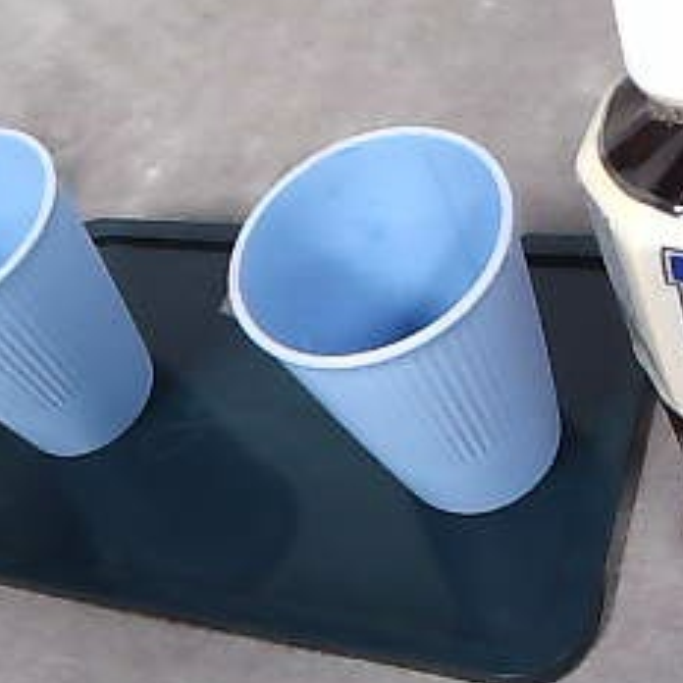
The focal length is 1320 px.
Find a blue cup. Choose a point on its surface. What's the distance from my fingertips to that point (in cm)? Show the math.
Where the fingertips would meet: at (308, 591), depth ≈ 12.3 cm
Blue cup: at (375, 269), depth ≈ 41.7 cm
Forward = object depth - fingertip depth = 41.7 - 12.3 = 29.4 cm
Right of the fingertips ≈ 2.4 cm
Down from the fingertips ≈ -3.1 cm
Total distance = √(forward² + right² + down²) = √(29.4² + 2.4² + (-3.1)²) = 29.7 cm
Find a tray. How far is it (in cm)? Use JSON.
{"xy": [236, 513], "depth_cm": 45.1}
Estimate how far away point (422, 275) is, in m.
0.419
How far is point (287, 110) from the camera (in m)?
0.573
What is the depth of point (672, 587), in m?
0.386
